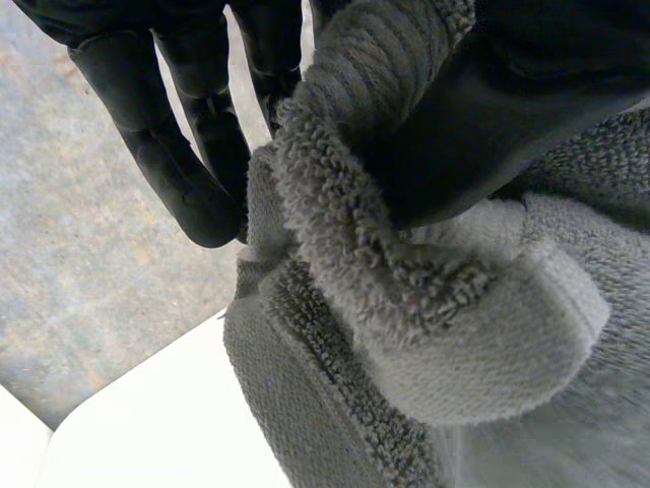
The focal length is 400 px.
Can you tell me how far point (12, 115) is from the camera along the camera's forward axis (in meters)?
0.502

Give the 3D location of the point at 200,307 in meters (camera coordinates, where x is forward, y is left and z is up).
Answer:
(0.656, 0.207, -0.099)

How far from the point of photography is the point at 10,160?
51.1 centimetres

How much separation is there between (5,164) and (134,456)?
1.324 ft

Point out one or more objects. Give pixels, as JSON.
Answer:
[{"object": "towel", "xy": [427, 337]}]

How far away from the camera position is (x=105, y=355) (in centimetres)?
61.2

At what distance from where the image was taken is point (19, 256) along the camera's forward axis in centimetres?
53.9

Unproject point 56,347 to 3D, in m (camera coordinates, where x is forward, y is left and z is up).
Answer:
(0.582, 0.397, -0.147)

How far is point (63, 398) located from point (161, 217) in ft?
1.028

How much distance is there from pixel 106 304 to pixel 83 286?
0.135 feet

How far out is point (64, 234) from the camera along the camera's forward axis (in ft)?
1.821

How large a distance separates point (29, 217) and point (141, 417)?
1.011ft

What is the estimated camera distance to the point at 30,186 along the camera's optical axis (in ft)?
1.728

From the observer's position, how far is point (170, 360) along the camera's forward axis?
60.6cm

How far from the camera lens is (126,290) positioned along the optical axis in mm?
604
